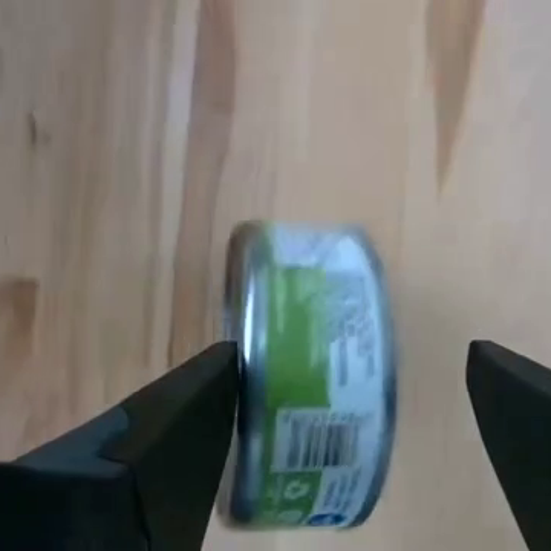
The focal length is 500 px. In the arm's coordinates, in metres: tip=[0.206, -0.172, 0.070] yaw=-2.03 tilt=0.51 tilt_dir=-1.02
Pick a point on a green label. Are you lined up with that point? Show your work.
Green label: at (314, 389)
Spot straight below the gripper: (359, 366)
Gap right in the picture ≈ -0.013 m
Gap up in the picture ≈ -0.004 m
Picture right, in the arm's axes = (cos(yaw), sin(yaw)) = (cos(-2.03), sin(-2.03)) = (-0.443, -0.896)
Picture up, in the arm's axes = (-sin(yaw), cos(yaw)) = (0.896, -0.443)
Move = gap right × picture right + gap up × picture up = -0.013 × (-0.443, -0.896) + (-0.004) × (0.896, -0.443) = (0.002, 0.013) m
Target = tip + move = (0.206, -0.172) + (0.002, 0.013) = (0.208, -0.159) m
Distance to move = √(0.002² + 0.013²) = 0.013 m
Lined up (within 0.02 m)? 0.013 < 0.02, so yes
